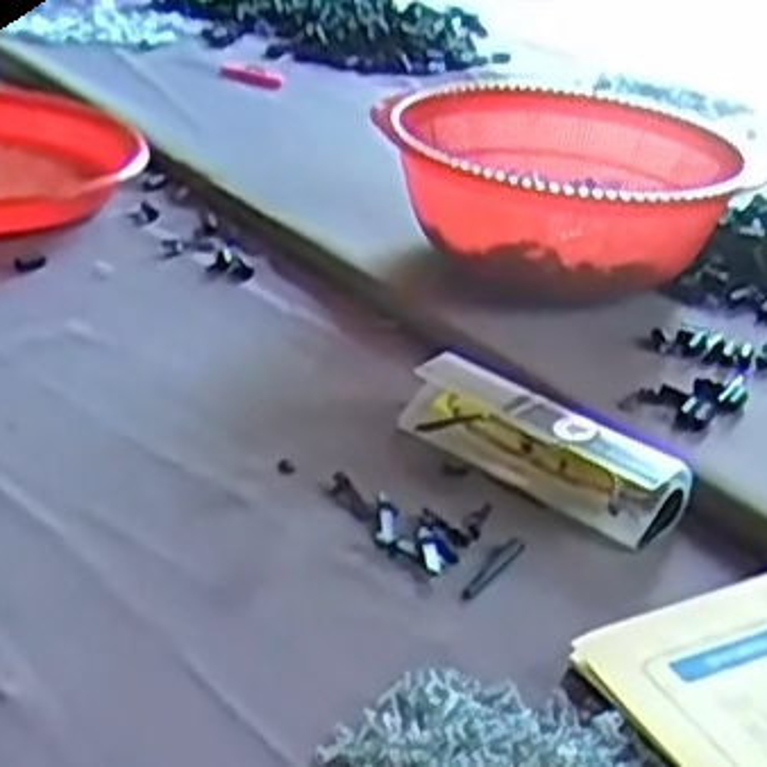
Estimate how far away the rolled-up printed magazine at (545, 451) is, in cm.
69.6
